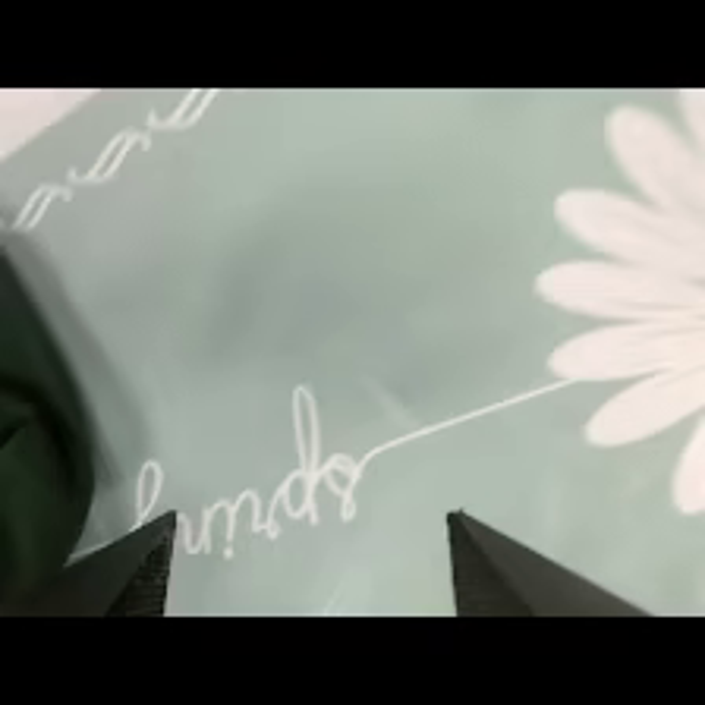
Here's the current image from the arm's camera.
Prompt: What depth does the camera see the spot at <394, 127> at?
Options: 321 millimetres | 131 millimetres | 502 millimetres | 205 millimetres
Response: 205 millimetres

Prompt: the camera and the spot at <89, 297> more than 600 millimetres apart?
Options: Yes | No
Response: No

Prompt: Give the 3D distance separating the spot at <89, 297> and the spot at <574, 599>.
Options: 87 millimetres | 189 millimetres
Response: 189 millimetres

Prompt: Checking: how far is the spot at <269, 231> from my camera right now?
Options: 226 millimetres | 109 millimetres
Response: 226 millimetres

